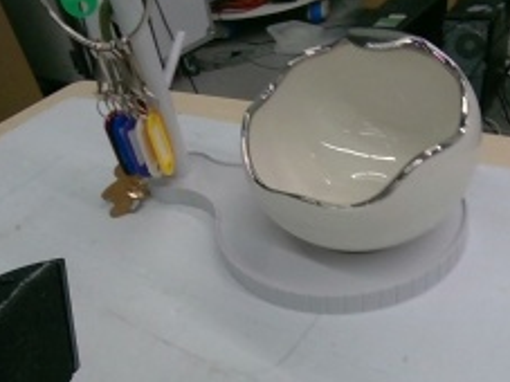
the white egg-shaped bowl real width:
127 millimeters
